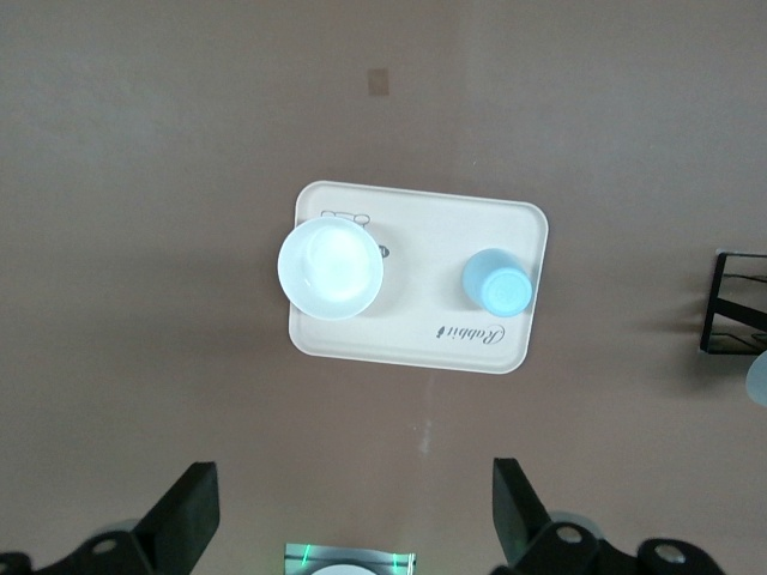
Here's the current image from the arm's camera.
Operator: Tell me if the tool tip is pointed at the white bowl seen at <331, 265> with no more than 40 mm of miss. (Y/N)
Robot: N
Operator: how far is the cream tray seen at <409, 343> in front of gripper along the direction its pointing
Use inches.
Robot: 17 in
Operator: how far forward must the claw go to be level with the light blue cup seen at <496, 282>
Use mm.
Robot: 330 mm
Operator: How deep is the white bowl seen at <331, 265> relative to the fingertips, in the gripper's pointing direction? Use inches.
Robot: 16 in
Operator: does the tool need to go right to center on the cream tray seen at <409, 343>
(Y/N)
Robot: Y
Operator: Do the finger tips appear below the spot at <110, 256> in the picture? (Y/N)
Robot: Y
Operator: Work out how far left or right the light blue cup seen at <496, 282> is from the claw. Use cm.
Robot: right by 12 cm
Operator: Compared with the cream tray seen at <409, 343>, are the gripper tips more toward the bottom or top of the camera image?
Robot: bottom
